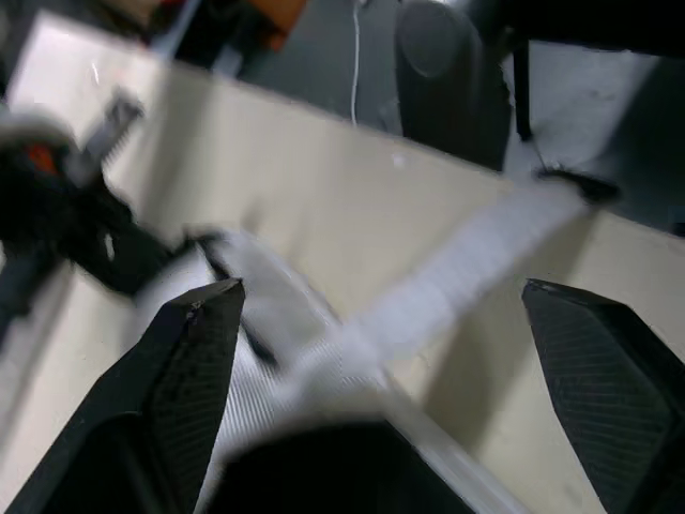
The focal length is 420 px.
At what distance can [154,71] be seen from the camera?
0.31m

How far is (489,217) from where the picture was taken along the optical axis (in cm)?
13.8

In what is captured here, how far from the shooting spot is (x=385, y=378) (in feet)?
0.48

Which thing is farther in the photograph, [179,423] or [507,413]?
[507,413]

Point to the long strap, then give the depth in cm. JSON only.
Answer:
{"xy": [460, 278], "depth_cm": 13.9}

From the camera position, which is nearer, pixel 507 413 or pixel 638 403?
pixel 638 403

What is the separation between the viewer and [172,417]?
0.203 ft

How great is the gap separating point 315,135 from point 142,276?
0.11m

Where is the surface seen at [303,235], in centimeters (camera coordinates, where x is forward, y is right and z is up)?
(18.6, -1.8, 0.9)

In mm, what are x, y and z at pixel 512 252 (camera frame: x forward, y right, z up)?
(132, 53, 1)

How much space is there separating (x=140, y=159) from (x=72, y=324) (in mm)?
125

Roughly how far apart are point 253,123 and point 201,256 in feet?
0.26

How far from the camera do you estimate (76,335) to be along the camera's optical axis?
0.28 meters

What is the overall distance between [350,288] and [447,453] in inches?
2.63

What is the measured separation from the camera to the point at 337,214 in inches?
7.00

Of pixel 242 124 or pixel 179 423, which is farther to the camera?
pixel 242 124

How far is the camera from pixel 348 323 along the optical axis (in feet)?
0.52

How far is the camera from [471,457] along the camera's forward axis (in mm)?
127
